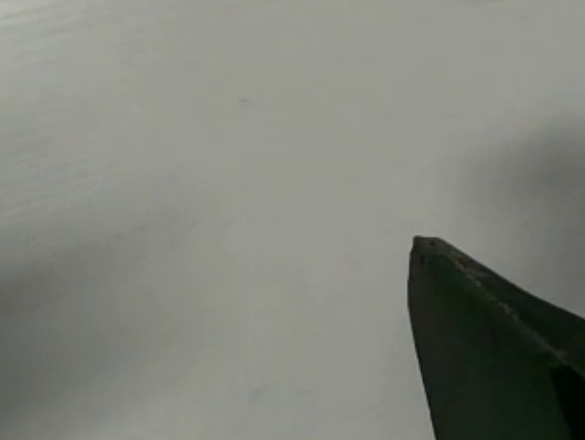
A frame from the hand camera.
Input: Camera-to-spot at pixel (x=86, y=435) range in centimeters?
Output: 31 centimetres
Input: The spot at pixel (x=574, y=213) or the spot at pixel (x=209, y=272): which one is farther away from the camera?
Output: the spot at pixel (x=574, y=213)
Input: How far is the spot at pixel (x=6, y=270) from me, looking through this camera in centimeters?
Output: 28 centimetres
